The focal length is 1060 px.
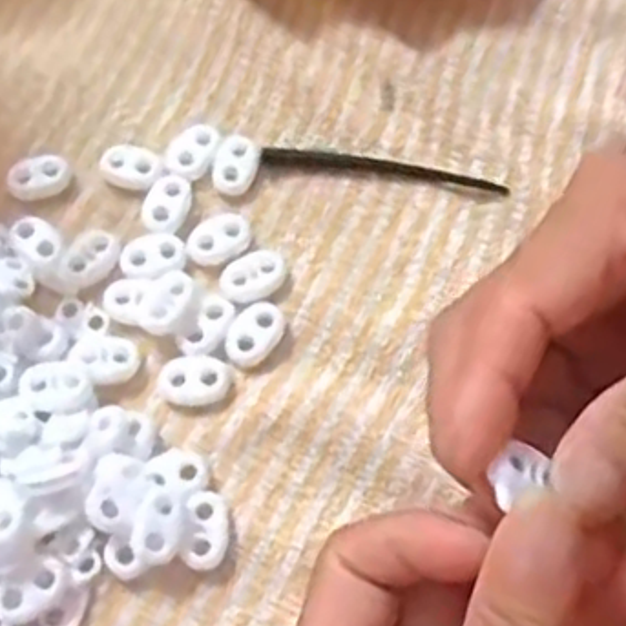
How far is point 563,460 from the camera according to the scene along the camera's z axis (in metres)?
0.25

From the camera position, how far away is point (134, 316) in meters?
0.35

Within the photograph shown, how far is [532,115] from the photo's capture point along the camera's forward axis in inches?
15.14

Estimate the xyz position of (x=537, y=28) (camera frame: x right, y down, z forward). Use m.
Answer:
(0.085, -0.108, 0.395)

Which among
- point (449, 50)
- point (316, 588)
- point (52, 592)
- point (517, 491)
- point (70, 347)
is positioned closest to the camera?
point (517, 491)

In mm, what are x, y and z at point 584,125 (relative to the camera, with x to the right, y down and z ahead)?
(98, -68, 381)

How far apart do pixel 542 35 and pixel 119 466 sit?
222 millimetres

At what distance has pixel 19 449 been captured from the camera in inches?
12.40

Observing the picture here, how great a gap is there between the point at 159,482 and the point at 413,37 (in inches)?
7.41

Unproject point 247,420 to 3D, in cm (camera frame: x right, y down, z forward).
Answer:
(-2.1, 3.3, 33.6)

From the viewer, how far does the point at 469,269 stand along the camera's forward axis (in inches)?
14.23

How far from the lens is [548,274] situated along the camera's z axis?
25.2cm

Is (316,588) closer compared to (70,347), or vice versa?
(316,588)

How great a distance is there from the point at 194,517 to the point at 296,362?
59mm

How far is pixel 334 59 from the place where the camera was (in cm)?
39.3

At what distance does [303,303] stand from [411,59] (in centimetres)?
10.4

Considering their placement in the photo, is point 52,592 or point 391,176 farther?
point 391,176

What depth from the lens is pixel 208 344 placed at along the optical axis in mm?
343

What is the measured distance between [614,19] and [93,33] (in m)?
0.20

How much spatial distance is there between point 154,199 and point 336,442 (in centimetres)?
10.4

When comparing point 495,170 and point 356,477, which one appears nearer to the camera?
point 356,477

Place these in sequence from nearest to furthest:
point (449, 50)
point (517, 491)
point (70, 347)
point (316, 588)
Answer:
point (517, 491), point (316, 588), point (70, 347), point (449, 50)

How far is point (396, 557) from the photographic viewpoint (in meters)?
0.27
